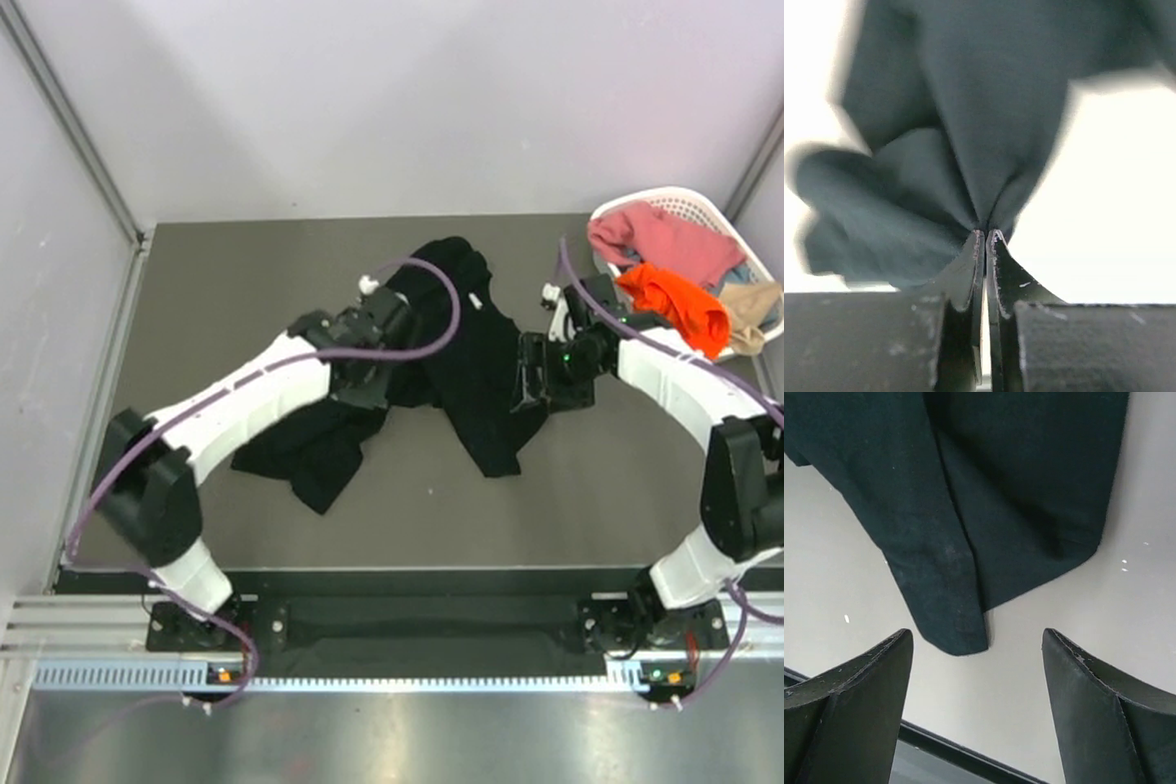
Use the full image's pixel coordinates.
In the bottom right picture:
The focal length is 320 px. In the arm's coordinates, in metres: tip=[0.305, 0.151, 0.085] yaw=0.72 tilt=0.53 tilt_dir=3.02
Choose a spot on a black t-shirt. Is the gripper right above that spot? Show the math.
Black t-shirt: pixel (969, 515)
Spot straight below the gripper: (1018, 574)
Gap right in the image ≈ -0.030 m
Gap up in the image ≈ 0.038 m
Image right, in the arm's axes = (cos(yaw), sin(yaw)) = (cos(0.72), sin(0.72)) = (0.752, 0.659)
Image up, in the arm's axes = (-sin(yaw), cos(yaw)) = (-0.659, 0.752)
Move = gap right * image right + gap up * image up = -0.030 * (0.752, 0.659) + 0.038 * (-0.659, 0.752) = (-0.048, 0.009) m
Target = tip + move = (0.305, 0.151) + (-0.048, 0.009) = (0.257, 0.160) m
Distance to move = sqrt((-0.048)^2 + 0.009^2) = 0.049 m
Lined up (within 0.02 m)? 0.049 >= 0.02, so no
